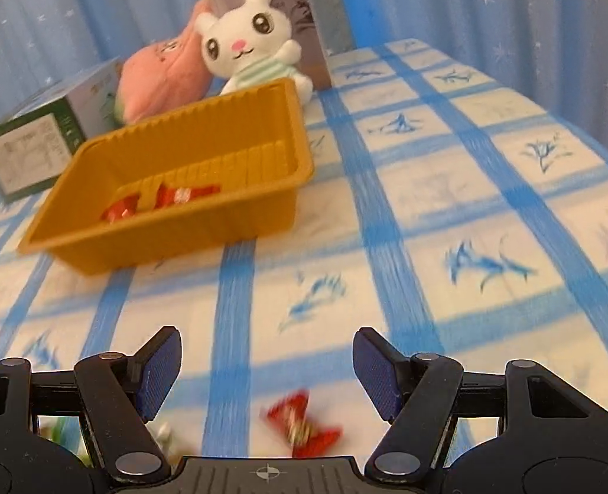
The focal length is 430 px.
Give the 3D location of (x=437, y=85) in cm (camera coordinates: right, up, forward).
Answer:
(17.8, 20.9, 53.4)

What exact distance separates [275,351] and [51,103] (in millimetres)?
504

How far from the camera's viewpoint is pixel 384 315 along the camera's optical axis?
27.8 centimetres

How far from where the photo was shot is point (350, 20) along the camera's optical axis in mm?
761

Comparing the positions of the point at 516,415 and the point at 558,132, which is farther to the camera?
the point at 558,132

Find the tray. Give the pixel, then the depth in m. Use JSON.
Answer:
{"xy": [174, 230], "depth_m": 0.347}

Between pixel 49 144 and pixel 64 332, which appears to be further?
pixel 49 144

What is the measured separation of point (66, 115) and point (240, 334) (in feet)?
1.50

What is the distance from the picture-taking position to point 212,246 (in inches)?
14.78

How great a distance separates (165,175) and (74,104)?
0.20 m

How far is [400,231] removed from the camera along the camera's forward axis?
1.109 ft

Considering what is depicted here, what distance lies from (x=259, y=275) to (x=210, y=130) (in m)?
0.22

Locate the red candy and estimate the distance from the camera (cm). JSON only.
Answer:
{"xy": [304, 423], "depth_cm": 21.2}

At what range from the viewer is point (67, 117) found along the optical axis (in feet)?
1.80

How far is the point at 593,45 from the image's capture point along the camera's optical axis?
679 mm

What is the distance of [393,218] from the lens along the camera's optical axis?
352 millimetres

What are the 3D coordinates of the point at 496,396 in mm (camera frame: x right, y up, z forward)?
(41, -31, 83)

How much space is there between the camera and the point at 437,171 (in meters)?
0.39

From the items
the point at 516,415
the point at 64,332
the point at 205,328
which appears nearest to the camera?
the point at 516,415
